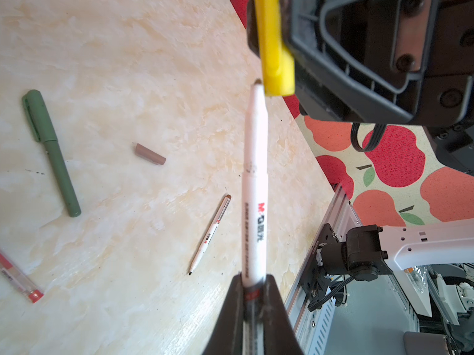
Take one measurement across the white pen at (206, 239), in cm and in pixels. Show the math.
Actual size ≈ 13.2 cm
Edge pixels: (189, 274), (229, 194)
Size in pixels = √((229 − 189)² + (274 − 194)²) = 89 px
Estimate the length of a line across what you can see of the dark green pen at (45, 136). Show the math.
Actual size ≈ 13.7 cm
Edge pixels: (28, 91), (75, 216)
Size in pixels = √((75 − 28)² + (216 − 91)²) = 134 px
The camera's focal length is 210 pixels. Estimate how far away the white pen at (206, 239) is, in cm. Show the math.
Depth = focal length × actual size / size in pixels = 210 × 13.2 / 89 = 31.1 cm
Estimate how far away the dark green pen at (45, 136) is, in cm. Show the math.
Depth = focal length × actual size / size in pixels = 210 × 13.7 / 134 = 21.5 cm
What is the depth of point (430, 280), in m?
1.02
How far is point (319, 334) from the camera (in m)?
0.41
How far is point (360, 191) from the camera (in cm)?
70.8
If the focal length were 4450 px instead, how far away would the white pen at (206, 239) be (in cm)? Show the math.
Depth = focal length × actual size / size in pixels = 4450 × 13.2 / 89 = 660.0 cm
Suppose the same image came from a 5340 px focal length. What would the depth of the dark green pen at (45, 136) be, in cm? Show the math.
Depth = focal length × actual size / size in pixels = 5340 × 13.7 / 134 = 546.0 cm
